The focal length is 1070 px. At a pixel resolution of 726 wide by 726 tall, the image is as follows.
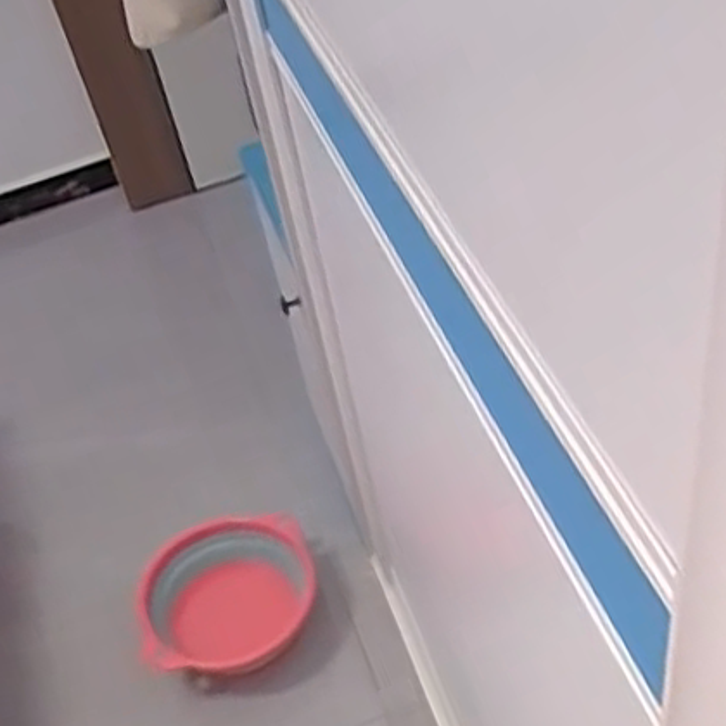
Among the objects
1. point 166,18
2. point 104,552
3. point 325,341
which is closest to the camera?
point 166,18

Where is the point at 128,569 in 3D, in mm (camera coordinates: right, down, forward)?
(-473, 416, 2103)

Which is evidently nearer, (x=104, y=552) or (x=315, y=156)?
(x=315, y=156)

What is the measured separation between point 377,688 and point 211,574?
315 millimetres

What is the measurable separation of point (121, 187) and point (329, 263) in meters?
1.50

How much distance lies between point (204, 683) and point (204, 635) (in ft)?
0.36

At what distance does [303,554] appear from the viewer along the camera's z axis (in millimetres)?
1673

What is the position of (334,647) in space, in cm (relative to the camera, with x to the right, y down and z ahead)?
(-4.5, 43.9, 162.3)

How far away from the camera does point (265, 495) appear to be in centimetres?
214.6

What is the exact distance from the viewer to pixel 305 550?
65.83 inches

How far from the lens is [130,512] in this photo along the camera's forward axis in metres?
2.12

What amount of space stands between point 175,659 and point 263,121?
0.80 m

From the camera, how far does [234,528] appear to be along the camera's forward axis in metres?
1.71

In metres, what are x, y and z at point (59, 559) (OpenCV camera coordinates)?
(-0.610, 0.393, 2.087)

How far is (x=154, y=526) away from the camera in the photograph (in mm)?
2134

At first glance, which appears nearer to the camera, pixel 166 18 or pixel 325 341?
pixel 166 18

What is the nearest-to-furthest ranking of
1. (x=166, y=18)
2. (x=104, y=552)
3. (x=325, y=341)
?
1. (x=166, y=18)
2. (x=325, y=341)
3. (x=104, y=552)

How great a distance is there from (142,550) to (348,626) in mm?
636

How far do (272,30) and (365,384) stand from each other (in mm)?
563

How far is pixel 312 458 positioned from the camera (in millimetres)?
2158

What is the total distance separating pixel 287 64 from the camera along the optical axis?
1.03 metres

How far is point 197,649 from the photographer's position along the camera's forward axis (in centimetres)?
154.4
